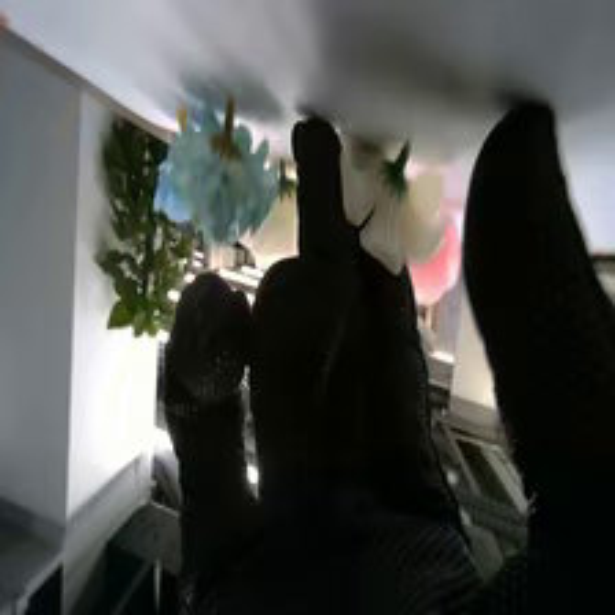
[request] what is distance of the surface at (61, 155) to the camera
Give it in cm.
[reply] Measured from the camera, the surface at (61, 155) is 248.1 cm away.
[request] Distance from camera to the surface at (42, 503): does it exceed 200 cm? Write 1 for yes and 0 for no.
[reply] 1
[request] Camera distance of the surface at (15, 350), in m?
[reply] In camera coordinates, the surface at (15, 350) has a depth of 2.507 m.
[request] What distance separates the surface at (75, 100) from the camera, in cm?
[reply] The estimated depth of the surface at (75, 100) from the camera is 247.4 cm.
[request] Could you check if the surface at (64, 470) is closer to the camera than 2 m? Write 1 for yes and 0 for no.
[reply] 0
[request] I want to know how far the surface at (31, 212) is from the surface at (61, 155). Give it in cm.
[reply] In the real scene, the surface at (31, 212) and the surface at (61, 155) are separated by 35.7 cm, point to point.
